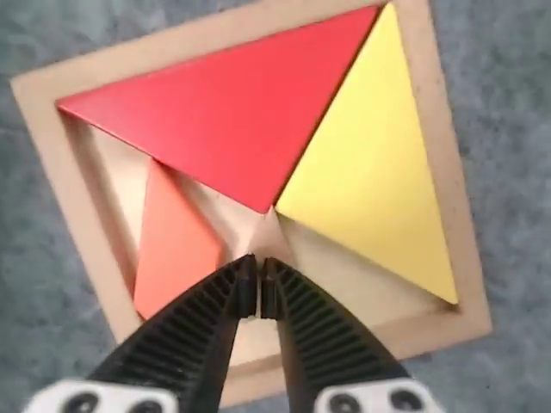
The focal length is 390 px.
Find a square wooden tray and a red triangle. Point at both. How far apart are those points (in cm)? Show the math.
Square wooden tray: at (96, 174), depth ≈ 12.6 cm
Red triangle: at (228, 116), depth ≈ 12.0 cm
Offset in the image plane ≈ 4.7 cm
Depth offset = 12.6 − 12.0 = 0.6 cm
Total distance = √(offset in the image plane² + depth offset²) = √(4.7² + 0.6²) = 4.7 cm
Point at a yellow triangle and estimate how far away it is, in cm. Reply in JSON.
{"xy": [360, 188], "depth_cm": 12.6}
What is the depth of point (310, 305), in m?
0.103
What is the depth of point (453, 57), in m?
0.124
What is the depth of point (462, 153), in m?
0.129
